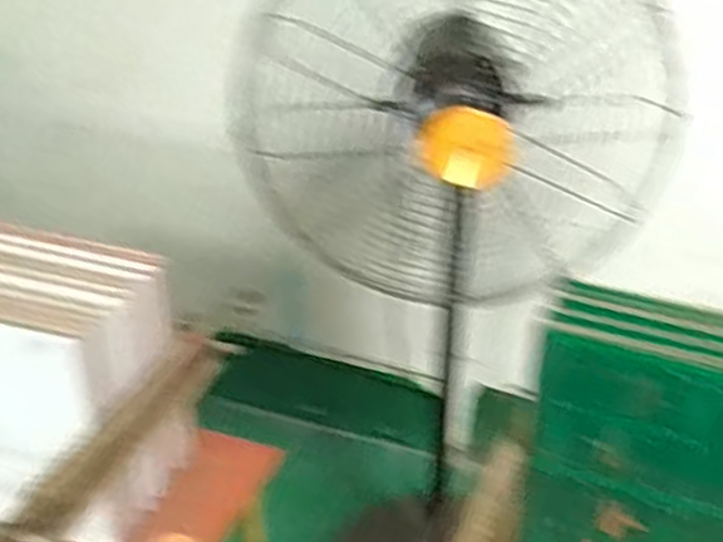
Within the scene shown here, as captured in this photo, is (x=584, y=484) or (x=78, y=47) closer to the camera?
(x=584, y=484)

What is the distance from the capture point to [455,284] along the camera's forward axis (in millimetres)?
1422

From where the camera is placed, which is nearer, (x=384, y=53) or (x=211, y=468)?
(x=384, y=53)

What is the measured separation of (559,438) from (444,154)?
1.218 feet

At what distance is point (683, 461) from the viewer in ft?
3.245

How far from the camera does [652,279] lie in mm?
1859

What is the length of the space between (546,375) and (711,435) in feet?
0.655

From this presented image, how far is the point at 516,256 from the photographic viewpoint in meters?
1.373

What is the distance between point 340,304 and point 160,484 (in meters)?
0.881

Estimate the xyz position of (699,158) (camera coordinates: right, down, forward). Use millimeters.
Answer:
(761, -255, 1936)

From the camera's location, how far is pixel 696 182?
1948 mm

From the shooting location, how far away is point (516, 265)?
1379mm

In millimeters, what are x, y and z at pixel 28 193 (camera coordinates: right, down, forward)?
(-811, -187, 2350)

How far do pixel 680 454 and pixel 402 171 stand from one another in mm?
547

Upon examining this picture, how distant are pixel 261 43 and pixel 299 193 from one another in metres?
0.223

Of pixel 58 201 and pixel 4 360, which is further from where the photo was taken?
pixel 58 201

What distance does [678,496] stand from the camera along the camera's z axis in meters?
1.017

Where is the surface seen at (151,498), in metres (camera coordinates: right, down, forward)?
(-0.281, 0.311, 1.248)

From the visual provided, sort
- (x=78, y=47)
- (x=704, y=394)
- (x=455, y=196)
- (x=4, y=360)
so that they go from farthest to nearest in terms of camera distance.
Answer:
(x=78, y=47) > (x=455, y=196) > (x=4, y=360) > (x=704, y=394)

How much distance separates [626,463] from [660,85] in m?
0.477

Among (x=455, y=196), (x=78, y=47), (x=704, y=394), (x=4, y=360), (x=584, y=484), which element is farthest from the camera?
(x=78, y=47)

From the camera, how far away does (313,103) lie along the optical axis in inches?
44.78

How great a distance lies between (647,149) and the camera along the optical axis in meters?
1.141
